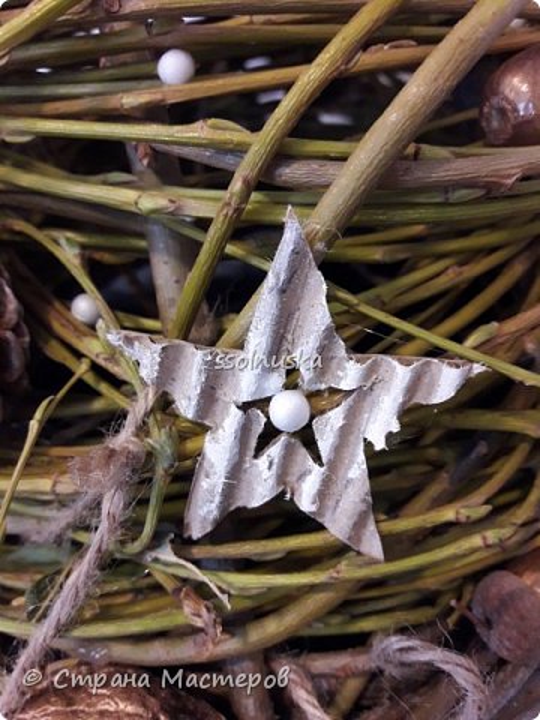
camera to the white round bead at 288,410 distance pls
around 0.226 m
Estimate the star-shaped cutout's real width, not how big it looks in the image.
around 0.054 m
